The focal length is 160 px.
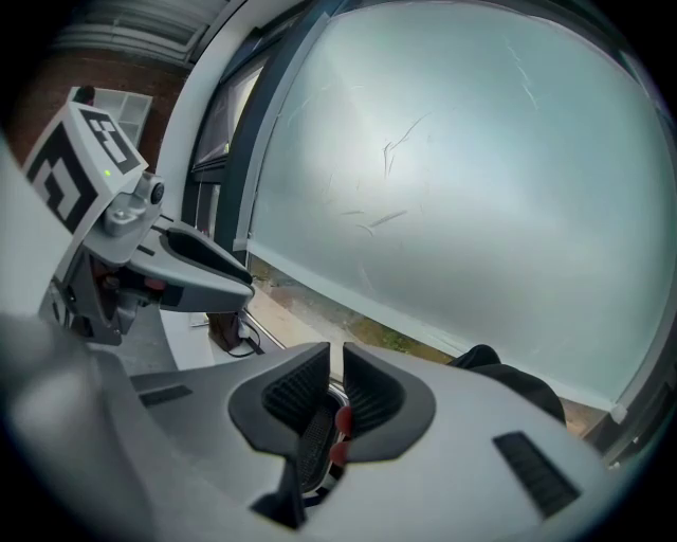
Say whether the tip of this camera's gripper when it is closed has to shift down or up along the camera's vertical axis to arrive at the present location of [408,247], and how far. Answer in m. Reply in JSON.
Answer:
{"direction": "up", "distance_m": 0.092}

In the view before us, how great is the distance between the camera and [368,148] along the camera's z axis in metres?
0.324

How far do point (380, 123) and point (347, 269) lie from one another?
36.8 cm

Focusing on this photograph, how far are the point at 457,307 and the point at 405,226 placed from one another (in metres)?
0.199

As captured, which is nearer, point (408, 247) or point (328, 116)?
point (408, 247)

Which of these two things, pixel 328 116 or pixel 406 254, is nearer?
pixel 406 254

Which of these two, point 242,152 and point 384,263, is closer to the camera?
point 384,263

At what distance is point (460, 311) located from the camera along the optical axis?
0.270m

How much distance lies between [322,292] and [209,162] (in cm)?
93.0

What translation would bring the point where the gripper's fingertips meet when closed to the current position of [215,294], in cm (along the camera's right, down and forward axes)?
(-8.0, -3.2, -0.8)

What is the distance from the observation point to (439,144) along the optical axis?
24.7cm

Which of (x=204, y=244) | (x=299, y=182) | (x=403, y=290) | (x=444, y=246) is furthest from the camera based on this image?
(x=299, y=182)

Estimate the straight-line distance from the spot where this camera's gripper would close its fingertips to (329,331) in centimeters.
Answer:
58.2

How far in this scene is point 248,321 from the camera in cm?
65.1

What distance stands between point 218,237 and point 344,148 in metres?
0.530

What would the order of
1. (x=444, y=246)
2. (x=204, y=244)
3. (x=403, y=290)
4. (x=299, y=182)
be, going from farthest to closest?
(x=299, y=182)
(x=403, y=290)
(x=444, y=246)
(x=204, y=244)

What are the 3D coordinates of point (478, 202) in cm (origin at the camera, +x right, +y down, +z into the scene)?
(26.9, -12.0, 23.1)

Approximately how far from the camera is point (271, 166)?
50.1 cm

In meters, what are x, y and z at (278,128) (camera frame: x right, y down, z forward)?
(-0.215, -0.512, 0.468)

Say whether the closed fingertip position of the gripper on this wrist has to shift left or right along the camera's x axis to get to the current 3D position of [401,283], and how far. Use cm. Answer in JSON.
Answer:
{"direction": "right", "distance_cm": 14.6}

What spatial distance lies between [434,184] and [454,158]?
7.2 cm

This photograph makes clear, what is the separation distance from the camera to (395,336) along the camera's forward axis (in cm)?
45.2

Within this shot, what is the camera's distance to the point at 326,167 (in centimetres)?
38.7

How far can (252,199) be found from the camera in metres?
0.556

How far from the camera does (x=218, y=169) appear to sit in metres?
0.589

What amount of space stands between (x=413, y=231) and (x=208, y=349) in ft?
2.576

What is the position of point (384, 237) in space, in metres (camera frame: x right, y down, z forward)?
(0.104, -0.061, 0.335)
